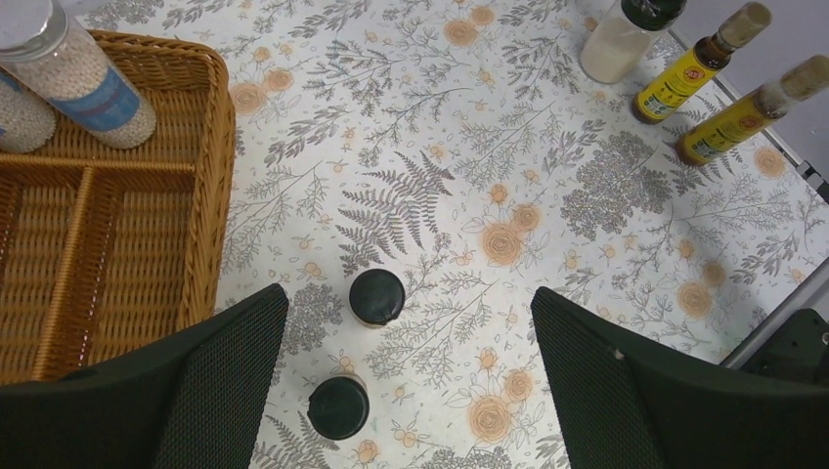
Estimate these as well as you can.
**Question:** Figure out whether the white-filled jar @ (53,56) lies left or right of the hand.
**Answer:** To center on the white-filled jar @ (53,56), the arm must translate left.

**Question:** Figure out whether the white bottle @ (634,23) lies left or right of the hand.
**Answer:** To center on the white bottle @ (634,23), the arm must translate right.

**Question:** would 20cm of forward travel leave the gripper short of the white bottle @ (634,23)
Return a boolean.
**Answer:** True

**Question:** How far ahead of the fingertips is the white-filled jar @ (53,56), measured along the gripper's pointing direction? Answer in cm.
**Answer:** For the fingertips to be even with the white-filled jar @ (53,56), the arm must advance 20.1cm.

